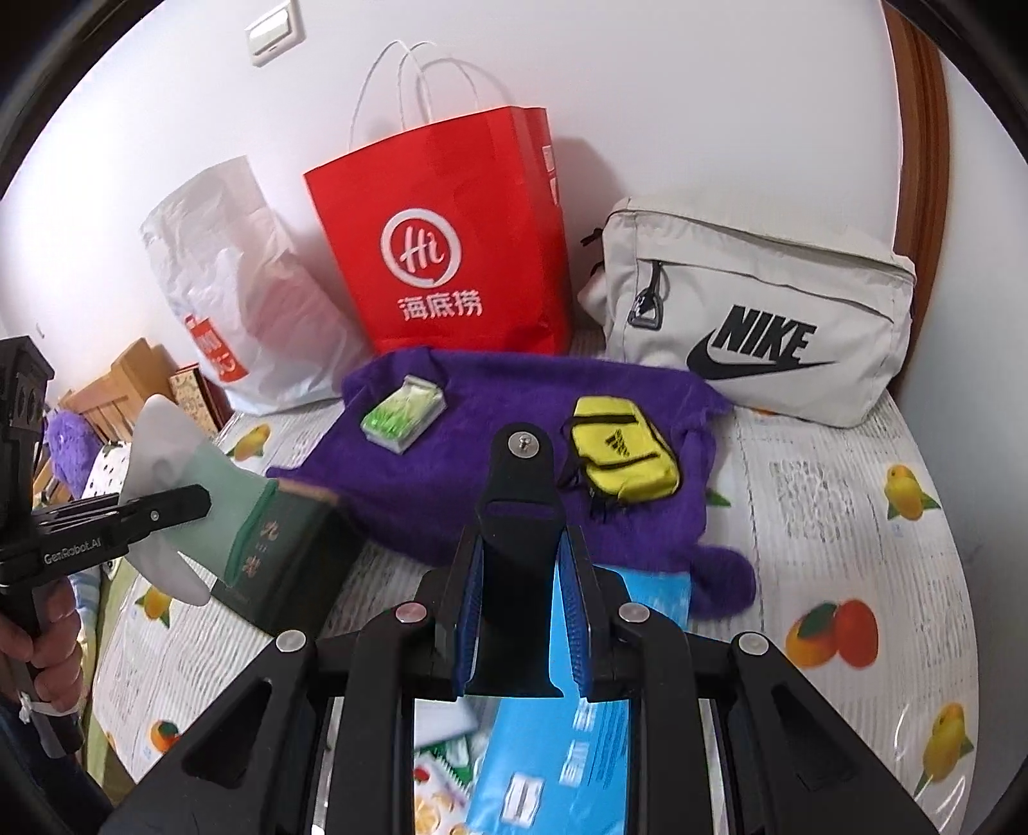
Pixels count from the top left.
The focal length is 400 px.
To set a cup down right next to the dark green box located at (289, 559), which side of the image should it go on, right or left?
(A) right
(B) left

B

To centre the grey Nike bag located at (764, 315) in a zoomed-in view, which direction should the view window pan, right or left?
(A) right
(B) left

A

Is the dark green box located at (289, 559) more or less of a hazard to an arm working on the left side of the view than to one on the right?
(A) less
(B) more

B

